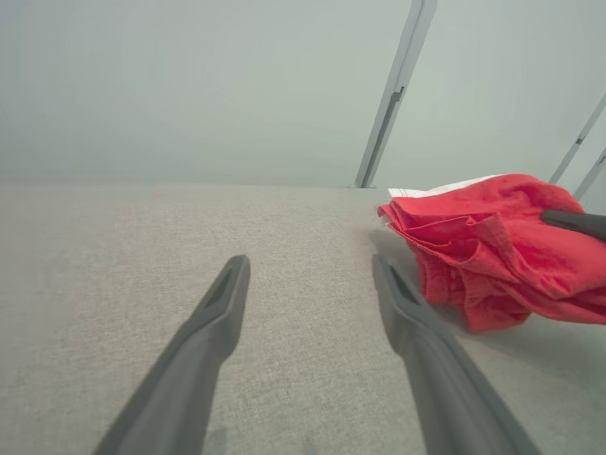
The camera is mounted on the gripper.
Seen from the camera, of point x=326, y=76 and point x=340, y=432 the further one is point x=326, y=76.
Between point x=272, y=325 and point x=207, y=218, the more distant from the lens is point x=207, y=218.
In this image, the depth of point x=314, y=33 is roughly 58 cm.
Along the camera's viewing axis, point x=126, y=235 is 26 cm out.
